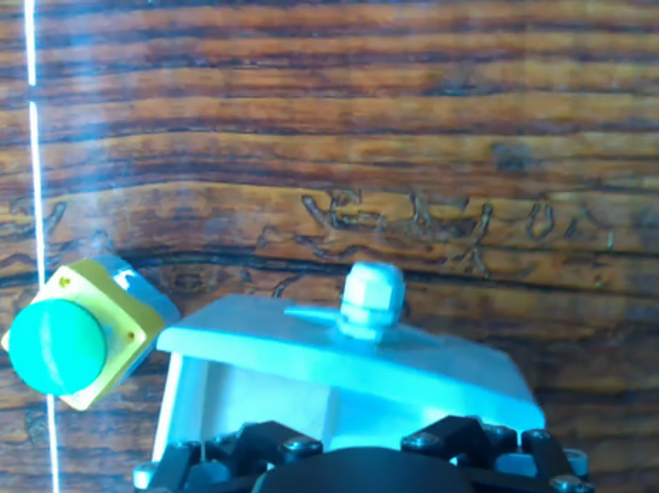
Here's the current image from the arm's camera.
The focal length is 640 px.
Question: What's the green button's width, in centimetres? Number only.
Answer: 5.7

